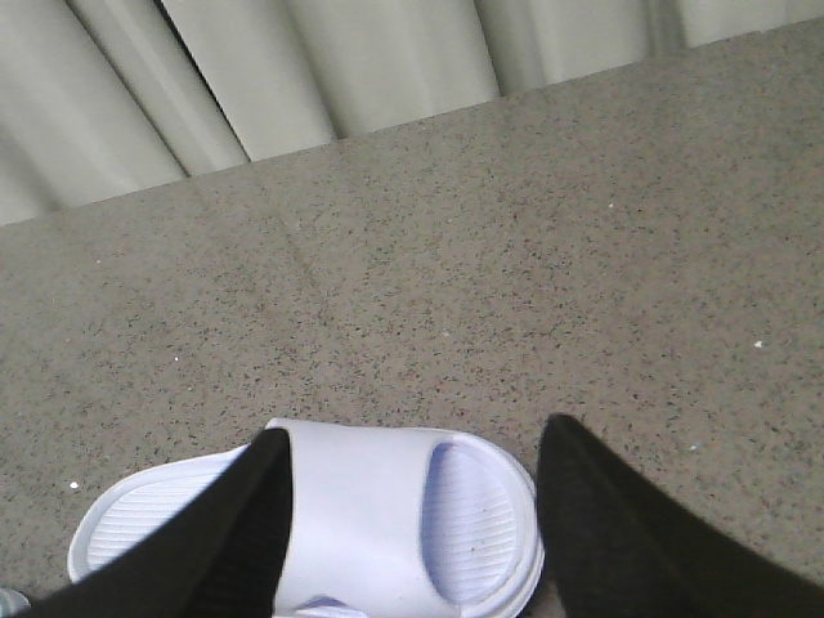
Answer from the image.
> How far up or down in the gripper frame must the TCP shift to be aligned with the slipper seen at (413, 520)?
108 millimetres down
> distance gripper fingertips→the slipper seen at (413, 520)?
156 millimetres
